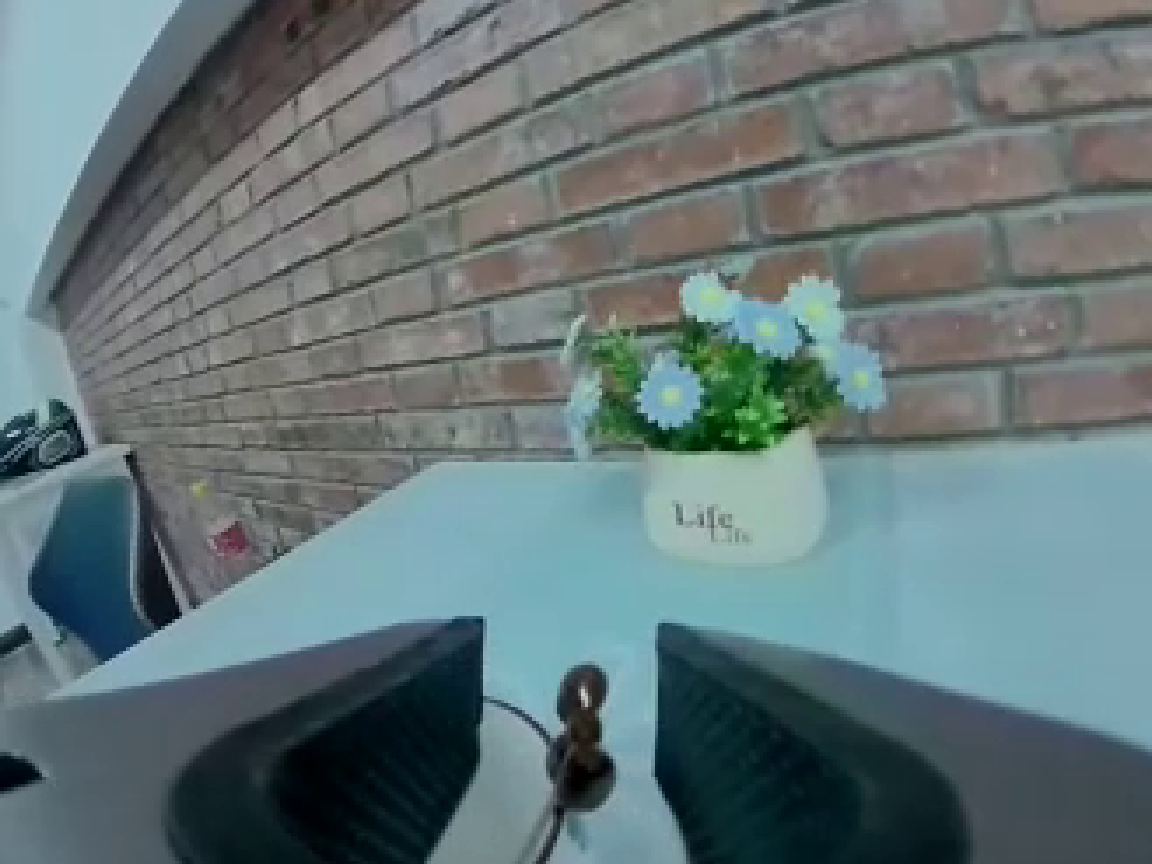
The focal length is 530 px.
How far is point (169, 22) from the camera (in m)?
0.532
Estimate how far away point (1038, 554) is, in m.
0.234
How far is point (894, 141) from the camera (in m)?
0.333
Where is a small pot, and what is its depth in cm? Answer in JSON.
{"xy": [737, 498], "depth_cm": 29.8}
